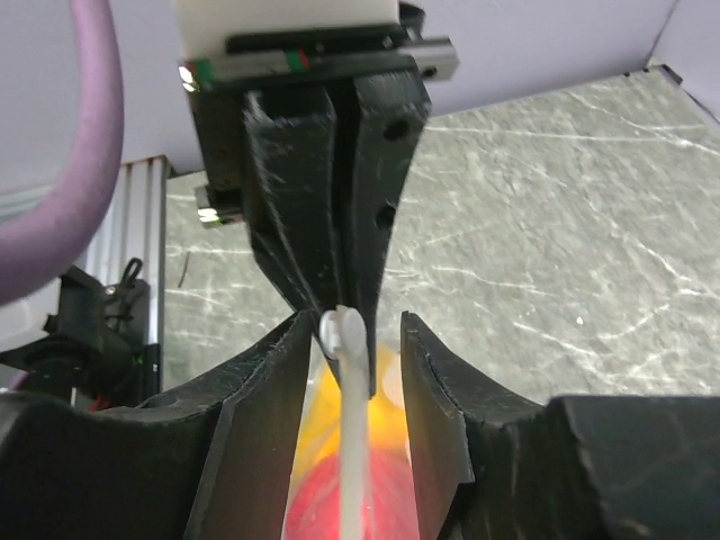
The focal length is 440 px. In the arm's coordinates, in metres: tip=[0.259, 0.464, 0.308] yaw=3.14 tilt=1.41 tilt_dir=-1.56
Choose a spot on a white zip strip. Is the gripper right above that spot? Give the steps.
White zip strip: at (343, 332)
Going straight down, the gripper lands at: (356, 333)
Gap right in the picture ≈ -0.004 m
Gap up in the picture ≈ 0.000 m
Picture right, in the arm's axes = (cos(yaw), sin(yaw)) = (cos(3.14), sin(3.14)) = (-1.000, 0.002)
Picture up, in the arm's axes = (-sin(yaw), cos(yaw)) = (-0.002, -1.000)
Move = gap right × picture right + gap up × picture up = -0.004 × (-1.000, 0.002) + 0.000 × (-0.002, -1.000) = (0.004, 0.000) m
Target = tip + move = (0.259, 0.464) + (0.004, 0.000) = (0.263, 0.464) m
Length of the move = √(0.004² + 0.000²) = 0.004 m
Lined up (within 0.02 m)? 0.004 < 0.02, so yes
